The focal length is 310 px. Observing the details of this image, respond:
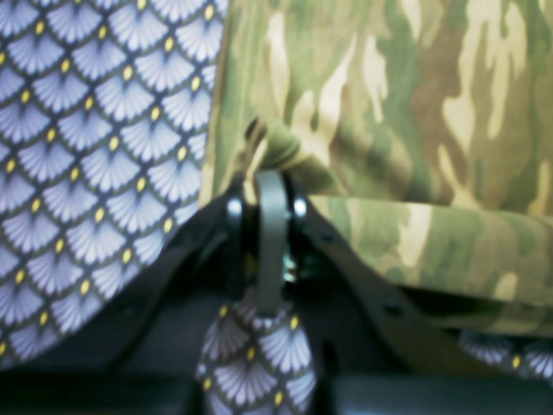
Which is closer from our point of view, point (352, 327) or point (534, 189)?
point (352, 327)

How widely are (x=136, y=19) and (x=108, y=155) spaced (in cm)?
8.3

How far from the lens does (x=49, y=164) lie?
0.573 ft

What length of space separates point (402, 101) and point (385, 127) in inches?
0.69

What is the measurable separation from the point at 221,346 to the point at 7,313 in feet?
0.408

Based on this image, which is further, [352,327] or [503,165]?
[503,165]

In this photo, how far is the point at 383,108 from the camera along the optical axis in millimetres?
176

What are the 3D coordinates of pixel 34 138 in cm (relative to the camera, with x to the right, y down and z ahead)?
(-14.3, -4.1, 17.6)

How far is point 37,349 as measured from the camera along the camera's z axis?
0.167m

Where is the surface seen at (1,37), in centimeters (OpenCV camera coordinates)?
(-16.8, -10.4, 17.9)

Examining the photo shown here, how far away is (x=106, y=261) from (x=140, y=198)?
0.133ft

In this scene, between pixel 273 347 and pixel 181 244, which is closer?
pixel 181 244

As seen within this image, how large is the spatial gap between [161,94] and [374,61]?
12.2 cm

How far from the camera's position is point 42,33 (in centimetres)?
17.9

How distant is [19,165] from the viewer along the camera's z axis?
175mm

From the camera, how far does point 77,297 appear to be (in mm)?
169

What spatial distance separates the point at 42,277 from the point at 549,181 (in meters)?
0.283

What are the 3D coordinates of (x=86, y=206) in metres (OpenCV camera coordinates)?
(-0.109, -0.001, 0.172)

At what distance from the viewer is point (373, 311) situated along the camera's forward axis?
0.063 meters

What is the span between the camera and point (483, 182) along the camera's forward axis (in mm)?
172

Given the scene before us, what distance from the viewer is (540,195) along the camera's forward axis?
0.173m
